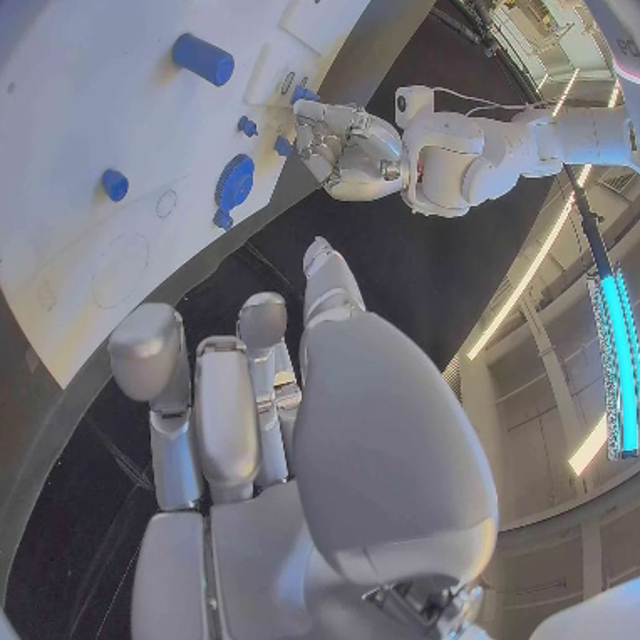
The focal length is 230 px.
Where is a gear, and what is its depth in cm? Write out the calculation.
Location: (235, 186)
Opposite edges: (215, 223), (249, 156)
Span in pixels = √((249 - 215)² + (223 - 156)²) = 75 px
Physical span ≈ 7.8 cm
Depth = focal length × physical span / span in pixels = 230 × 7.8 / 75 = 23.9 cm
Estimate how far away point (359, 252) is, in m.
1.048
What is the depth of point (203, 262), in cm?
29.3
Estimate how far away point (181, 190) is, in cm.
16.5
